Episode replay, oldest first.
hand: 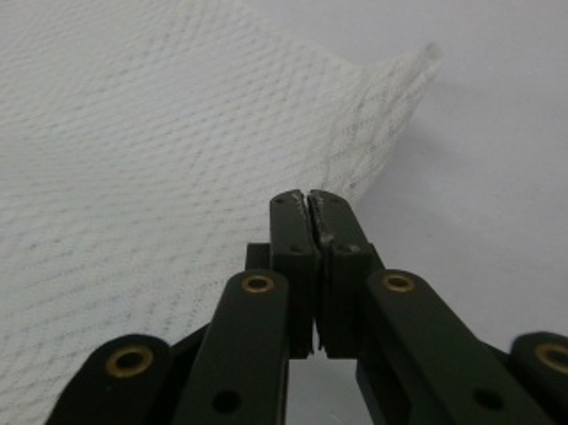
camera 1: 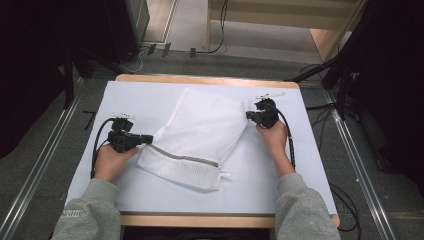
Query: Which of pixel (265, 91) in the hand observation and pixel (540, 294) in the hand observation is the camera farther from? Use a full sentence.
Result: Between pixel (265, 91) in the hand observation and pixel (540, 294) in the hand observation, the greater distance from the camera belongs to pixel (265, 91) in the hand observation.
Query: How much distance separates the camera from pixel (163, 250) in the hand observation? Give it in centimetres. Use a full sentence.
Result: The camera's distance to pixel (163, 250) in the hand observation comes out to 12.9 centimetres.
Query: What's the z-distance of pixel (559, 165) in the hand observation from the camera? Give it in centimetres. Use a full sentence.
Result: In camera coordinates, pixel (559, 165) in the hand observation has a depth of 13.7 centimetres.
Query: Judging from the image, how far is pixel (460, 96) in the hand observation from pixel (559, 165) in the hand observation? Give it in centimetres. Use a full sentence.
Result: Going straight from pixel (460, 96) in the hand observation to pixel (559, 165) in the hand observation covers 4.5 centimetres.
